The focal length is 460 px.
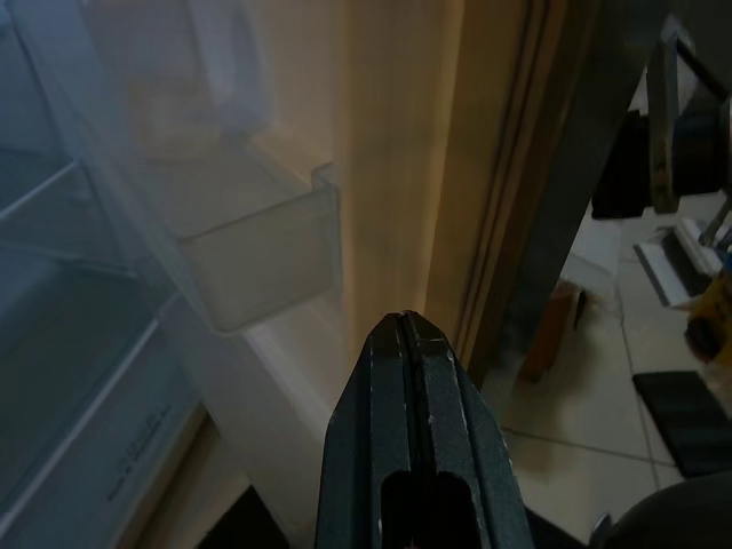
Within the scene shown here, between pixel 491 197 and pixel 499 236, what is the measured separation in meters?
0.013

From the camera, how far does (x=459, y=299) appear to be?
163 mm

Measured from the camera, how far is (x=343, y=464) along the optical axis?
70 mm

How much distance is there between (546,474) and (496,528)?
852 millimetres

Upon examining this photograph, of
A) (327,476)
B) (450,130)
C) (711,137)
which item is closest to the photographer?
(327,476)

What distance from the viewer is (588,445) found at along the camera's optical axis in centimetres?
81.9

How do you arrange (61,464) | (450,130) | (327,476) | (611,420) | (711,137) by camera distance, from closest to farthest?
(327,476) < (450,130) < (711,137) < (61,464) < (611,420)

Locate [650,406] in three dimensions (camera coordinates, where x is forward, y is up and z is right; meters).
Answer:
(0.850, -0.248, 0.540)

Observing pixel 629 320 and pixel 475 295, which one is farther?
pixel 629 320

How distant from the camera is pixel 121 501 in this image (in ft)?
2.012

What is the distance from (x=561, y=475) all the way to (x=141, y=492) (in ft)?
2.235

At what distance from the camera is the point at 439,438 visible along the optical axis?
6.9cm

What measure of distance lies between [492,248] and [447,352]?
70 mm

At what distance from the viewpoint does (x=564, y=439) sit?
0.825m

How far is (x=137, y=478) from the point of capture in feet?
2.064

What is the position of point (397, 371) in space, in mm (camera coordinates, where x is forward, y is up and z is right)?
(81, -17, 6)

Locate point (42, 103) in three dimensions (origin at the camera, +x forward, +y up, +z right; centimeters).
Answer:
(54.9, 20.9, -38.9)

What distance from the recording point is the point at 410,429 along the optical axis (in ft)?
0.240

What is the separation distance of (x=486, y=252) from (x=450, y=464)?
9.2 cm

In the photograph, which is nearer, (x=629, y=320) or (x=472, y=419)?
(x=472, y=419)

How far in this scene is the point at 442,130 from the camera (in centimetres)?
13.2
